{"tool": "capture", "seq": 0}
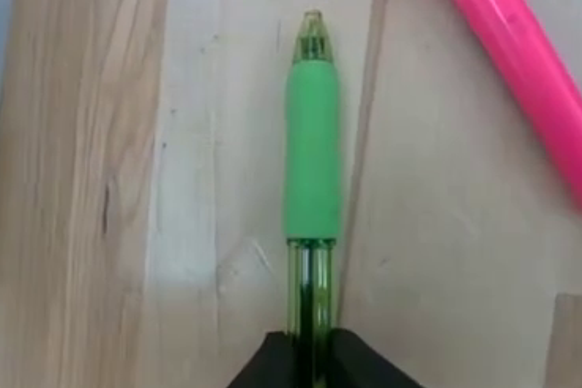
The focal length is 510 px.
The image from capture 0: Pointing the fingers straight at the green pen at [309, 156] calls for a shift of 0.00 m to the left and 0.04 m up.
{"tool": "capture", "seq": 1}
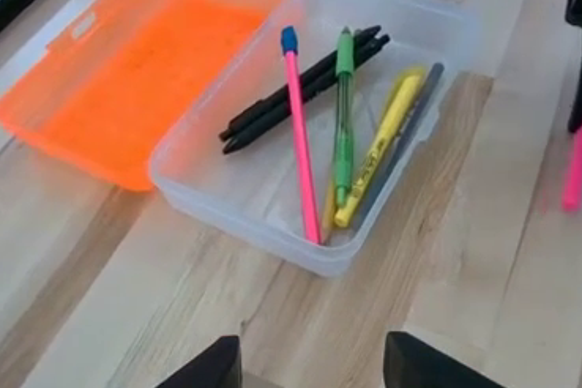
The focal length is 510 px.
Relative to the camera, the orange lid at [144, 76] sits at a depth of 0.39 m.
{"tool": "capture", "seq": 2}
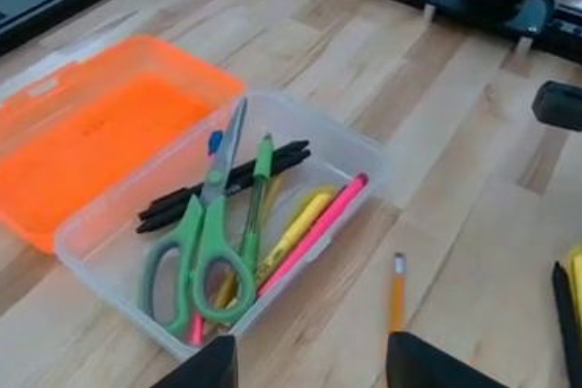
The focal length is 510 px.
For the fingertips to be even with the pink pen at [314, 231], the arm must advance 0.24 m.
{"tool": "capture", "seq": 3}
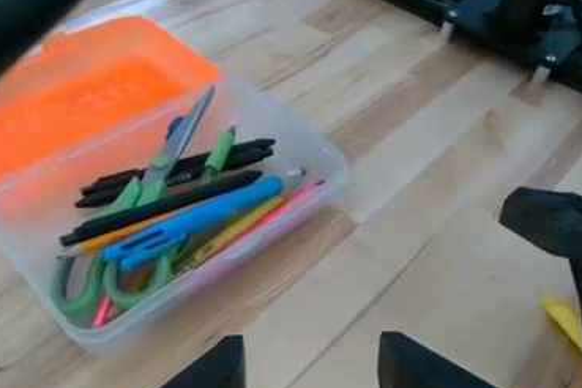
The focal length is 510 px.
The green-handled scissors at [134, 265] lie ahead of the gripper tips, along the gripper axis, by 0.17 m.
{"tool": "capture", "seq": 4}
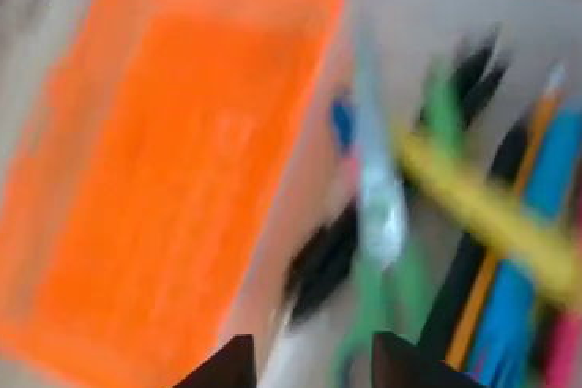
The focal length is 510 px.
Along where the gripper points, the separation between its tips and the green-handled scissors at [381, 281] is 0.09 m.
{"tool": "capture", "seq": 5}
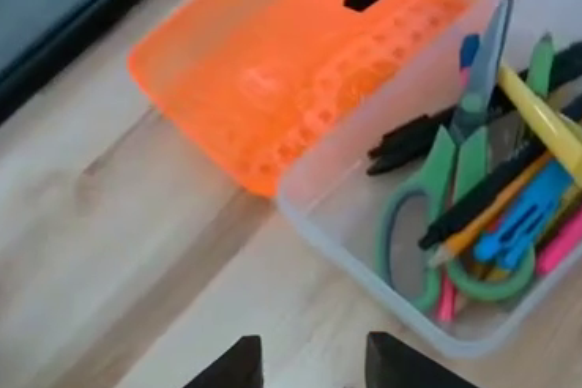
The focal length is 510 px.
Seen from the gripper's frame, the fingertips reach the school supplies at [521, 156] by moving 0.11 m to the right, 0.02 m up and 0.15 m forward.
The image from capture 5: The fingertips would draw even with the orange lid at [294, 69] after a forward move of 0.27 m.
